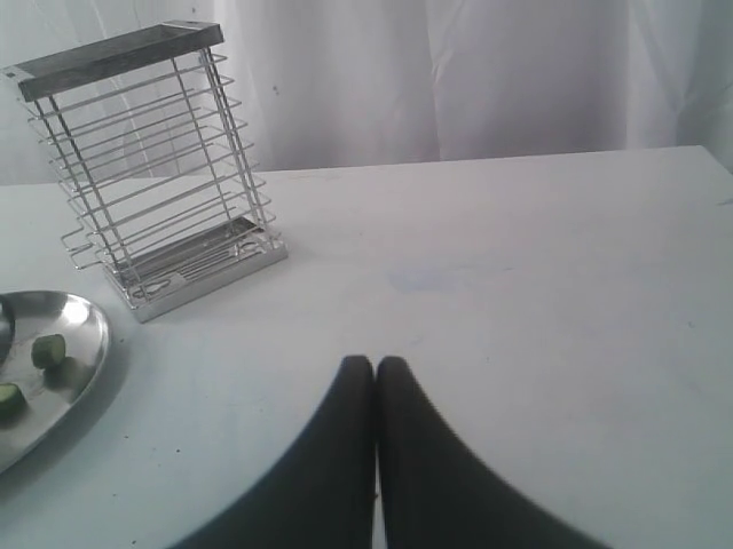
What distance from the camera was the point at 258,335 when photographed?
439 mm

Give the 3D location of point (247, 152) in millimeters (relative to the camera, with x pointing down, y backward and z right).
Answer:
(-146, -831, -172)

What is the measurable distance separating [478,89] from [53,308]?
0.54 meters

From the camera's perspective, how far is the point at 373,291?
47.1 centimetres

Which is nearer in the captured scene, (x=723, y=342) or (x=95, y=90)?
(x=723, y=342)

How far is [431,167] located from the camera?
0.70 meters

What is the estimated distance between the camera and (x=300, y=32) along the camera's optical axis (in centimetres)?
72.8

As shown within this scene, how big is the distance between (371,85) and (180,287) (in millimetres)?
395

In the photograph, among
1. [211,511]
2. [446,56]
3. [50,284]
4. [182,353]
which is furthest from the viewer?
[446,56]

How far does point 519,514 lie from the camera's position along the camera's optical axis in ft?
0.21

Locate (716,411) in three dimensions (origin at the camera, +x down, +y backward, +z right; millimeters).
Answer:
(89, -317, 196)

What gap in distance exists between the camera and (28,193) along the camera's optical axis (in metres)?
0.83

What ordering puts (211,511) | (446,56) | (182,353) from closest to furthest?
(211,511), (182,353), (446,56)

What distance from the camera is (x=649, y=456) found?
0.975 ft

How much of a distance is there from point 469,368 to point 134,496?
0.702ft

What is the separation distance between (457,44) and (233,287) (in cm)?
41.9

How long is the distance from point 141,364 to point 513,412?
0.27 m

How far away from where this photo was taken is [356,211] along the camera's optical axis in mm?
617

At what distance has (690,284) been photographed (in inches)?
16.59

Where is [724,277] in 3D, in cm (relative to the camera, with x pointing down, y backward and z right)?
(1.9, -42.3, 26.6)

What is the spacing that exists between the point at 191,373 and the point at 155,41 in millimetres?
242

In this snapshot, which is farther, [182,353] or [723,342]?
[182,353]
